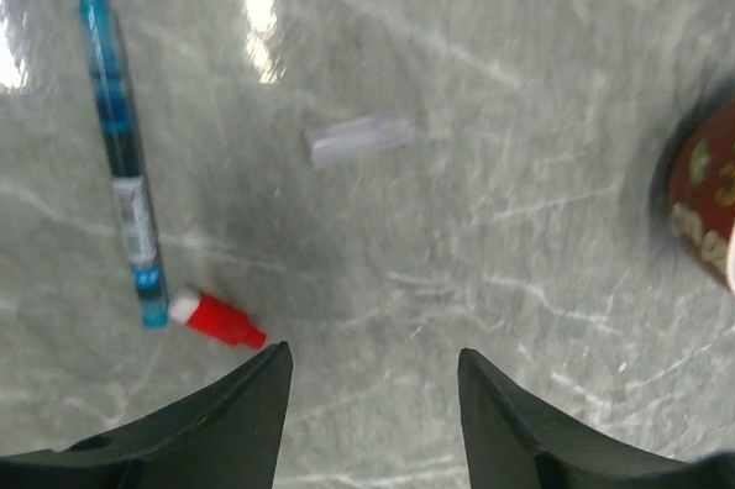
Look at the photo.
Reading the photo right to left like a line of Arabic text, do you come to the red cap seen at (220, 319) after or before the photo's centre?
After
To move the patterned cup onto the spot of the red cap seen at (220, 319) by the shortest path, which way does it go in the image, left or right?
Left
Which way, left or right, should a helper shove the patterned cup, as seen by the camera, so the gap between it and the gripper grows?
Right
